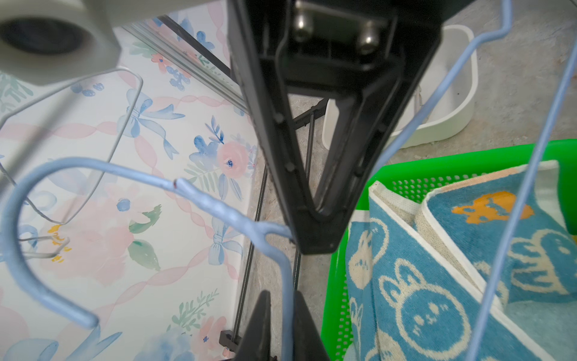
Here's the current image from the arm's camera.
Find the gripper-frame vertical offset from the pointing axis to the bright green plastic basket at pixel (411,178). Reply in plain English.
In the end effector's frame, the vertical correction needed to align with the bright green plastic basket at pixel (411,178) is 2.0 cm down.
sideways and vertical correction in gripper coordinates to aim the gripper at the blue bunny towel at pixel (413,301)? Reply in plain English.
The in-plane displacement from the gripper axis to the blue bunny towel at pixel (413,301) amounts to 10.8 cm right and 7.0 cm down.
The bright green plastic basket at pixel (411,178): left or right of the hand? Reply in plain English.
With the gripper as reference, the bright green plastic basket at pixel (411,178) sits to the right.
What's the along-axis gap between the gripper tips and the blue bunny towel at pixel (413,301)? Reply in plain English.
Only counting the approach direction, the blue bunny towel at pixel (413,301) is forward of the fingertip plane by 4.7 cm.
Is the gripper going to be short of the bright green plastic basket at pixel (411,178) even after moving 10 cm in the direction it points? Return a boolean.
true
